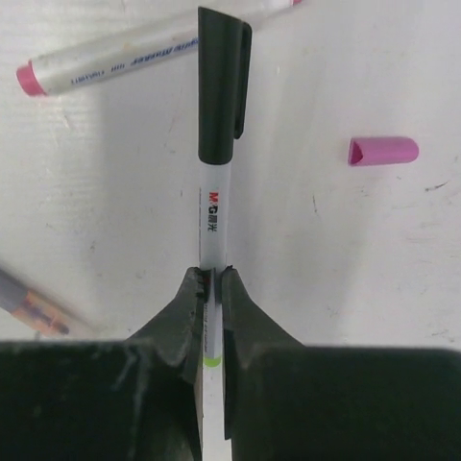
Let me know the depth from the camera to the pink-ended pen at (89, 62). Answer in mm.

It's 133 mm away.

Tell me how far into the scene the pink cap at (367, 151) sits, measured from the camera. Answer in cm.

That's 17 cm.

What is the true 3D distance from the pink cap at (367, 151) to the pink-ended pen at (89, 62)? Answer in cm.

Approximately 12 cm.

